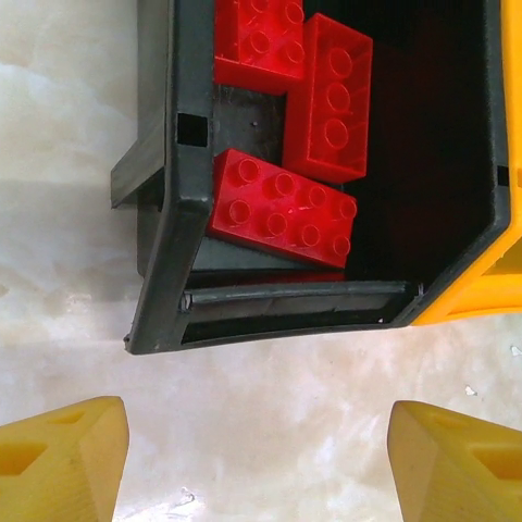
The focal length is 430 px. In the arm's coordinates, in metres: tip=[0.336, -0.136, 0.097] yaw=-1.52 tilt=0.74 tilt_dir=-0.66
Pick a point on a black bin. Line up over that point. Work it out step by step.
Black bin: pixel (188, 184)
Going straight down, the gripper lands at: (148, 367)
Offset right in the image ≈ -0.016 m, ignoring height (the point only appears right of the landing spot because of the viewpoint)
Offset up in the image ≈ 0.052 m
Image right, in the arm's axes = (cos(yaw), sin(yaw)) = (cos(-1.52), sin(-1.52)) = (0.051, -0.999)
Image up, in the arm's axes = (-sin(yaw), cos(yaw)) = (0.999, 0.051)
Move = offset right · image right + offset up · image up = -0.016 · (0.051, -0.999) + 0.052 · (0.999, 0.051) = (0.051, 0.019) m
New position = tip + move = (0.336, -0.136) + (0.051, 0.019) = (0.387, -0.117) m
Distance to move = √(0.051² + 0.019²) = 0.054 m
Already lined up (within 0.02 m)? 0.054 ≥ 0.02, so no
